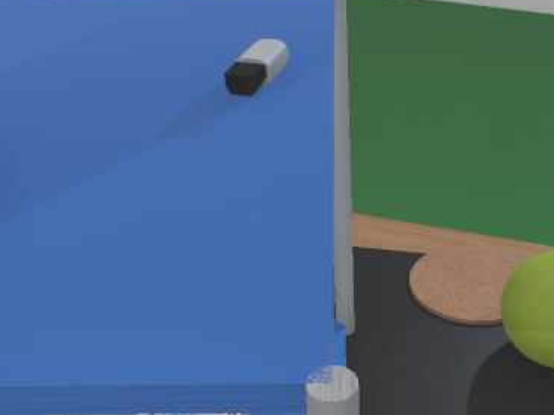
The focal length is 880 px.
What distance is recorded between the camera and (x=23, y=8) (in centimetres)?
52.4

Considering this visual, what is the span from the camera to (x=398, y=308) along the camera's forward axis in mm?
686

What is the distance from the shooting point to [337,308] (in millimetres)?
653

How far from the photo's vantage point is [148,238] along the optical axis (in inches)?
11.62

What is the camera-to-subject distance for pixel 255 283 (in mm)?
269

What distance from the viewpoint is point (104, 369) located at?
0.240 m
